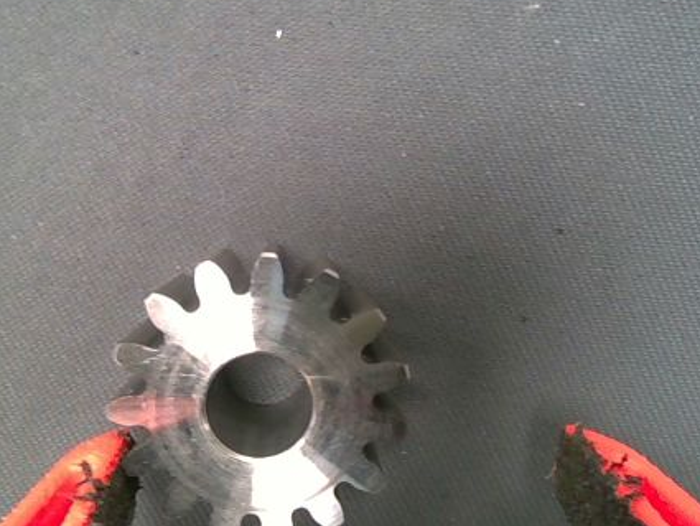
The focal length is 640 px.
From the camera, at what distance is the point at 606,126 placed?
0.11 meters

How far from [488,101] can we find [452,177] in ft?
0.05

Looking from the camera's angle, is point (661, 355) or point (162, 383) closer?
point (162, 383)

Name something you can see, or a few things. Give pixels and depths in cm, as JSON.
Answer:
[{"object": "small silvery toothed gear", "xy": [259, 398], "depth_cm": 10.7}]

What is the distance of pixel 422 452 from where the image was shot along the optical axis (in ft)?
0.38

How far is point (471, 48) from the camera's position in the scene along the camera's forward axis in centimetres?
11.1

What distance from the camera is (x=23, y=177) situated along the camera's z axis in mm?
104

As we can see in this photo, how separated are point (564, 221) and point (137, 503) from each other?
3.58 inches

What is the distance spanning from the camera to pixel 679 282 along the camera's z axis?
0.12 meters

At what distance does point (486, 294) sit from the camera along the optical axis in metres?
0.11

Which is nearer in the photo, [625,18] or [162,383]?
[162,383]

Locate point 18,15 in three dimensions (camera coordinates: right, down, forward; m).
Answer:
(-0.055, -0.041, 0.103)

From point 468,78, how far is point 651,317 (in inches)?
2.10

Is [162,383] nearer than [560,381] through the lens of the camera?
Yes

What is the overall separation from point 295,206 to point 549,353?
52 millimetres

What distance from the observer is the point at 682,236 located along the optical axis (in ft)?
0.38

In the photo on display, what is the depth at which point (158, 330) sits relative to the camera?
4.02 inches

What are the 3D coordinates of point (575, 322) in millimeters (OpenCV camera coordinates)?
(40, 11, 116)
